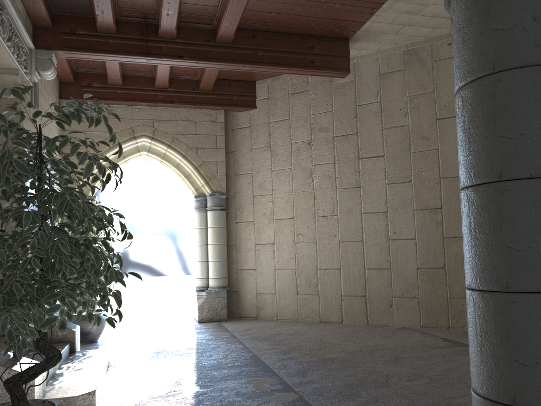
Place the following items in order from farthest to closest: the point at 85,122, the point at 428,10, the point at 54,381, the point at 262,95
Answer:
the point at 262,95 > the point at 85,122 > the point at 428,10 > the point at 54,381

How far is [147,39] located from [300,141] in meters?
2.34

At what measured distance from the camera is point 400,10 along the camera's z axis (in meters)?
4.79

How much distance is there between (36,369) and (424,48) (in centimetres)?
524

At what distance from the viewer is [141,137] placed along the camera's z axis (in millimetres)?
6273

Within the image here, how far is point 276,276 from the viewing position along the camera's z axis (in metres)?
6.34

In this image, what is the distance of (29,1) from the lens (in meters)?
4.06

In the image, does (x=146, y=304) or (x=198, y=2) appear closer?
(x=198, y=2)

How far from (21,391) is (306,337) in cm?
348

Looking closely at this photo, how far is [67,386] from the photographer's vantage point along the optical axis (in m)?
2.95

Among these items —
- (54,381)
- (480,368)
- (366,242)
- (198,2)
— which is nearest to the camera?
(480,368)

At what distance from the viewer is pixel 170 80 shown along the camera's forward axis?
6289mm

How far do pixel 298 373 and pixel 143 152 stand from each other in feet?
13.4

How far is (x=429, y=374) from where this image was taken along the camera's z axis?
3.39 meters

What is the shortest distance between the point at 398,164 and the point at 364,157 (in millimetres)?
423

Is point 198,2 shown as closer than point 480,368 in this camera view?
No

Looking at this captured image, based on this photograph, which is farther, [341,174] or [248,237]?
[248,237]

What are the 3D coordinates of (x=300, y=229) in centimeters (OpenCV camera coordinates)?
(40, 6, 618)

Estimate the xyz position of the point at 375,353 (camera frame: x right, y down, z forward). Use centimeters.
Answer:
(92, 113, 411)

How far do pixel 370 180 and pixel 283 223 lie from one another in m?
1.30

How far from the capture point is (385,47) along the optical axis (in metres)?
5.66

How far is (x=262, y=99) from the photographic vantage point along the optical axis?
21.5ft

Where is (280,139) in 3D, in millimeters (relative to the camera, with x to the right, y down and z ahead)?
(140, -1157, 6374)
